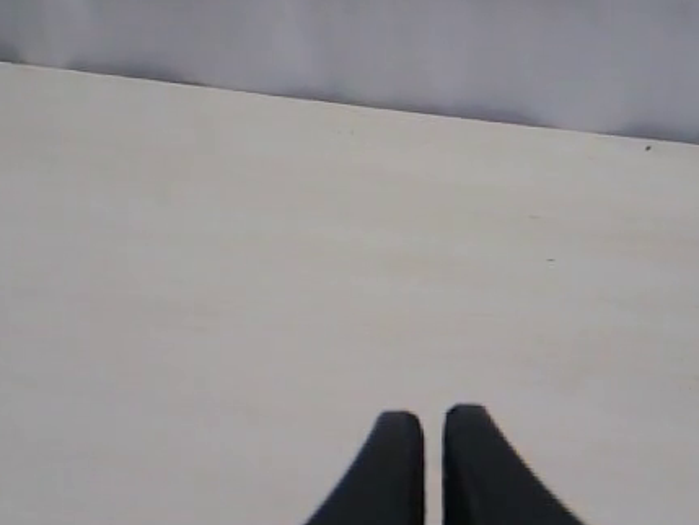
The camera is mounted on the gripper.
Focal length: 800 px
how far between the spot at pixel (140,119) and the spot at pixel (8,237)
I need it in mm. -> 188 mm
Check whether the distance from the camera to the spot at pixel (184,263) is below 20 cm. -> nope
